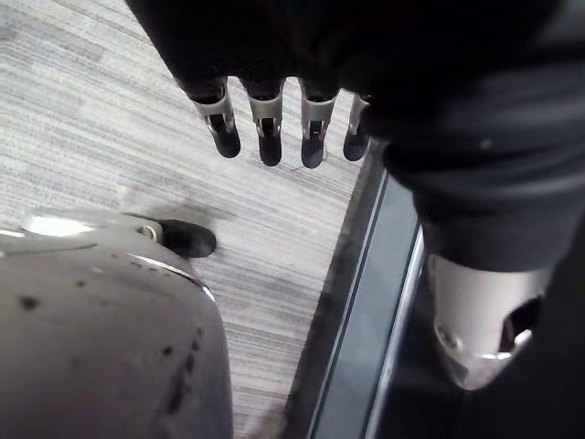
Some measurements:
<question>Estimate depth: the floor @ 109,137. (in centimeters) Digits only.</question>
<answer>44.7</answer>
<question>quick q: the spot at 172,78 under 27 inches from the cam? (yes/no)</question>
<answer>yes</answer>
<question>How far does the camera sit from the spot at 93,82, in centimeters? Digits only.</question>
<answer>44.2</answer>
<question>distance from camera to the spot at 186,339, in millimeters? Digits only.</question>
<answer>116</answer>
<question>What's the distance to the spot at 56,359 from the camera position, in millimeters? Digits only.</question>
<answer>97</answer>
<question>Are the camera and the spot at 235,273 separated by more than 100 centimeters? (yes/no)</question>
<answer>no</answer>
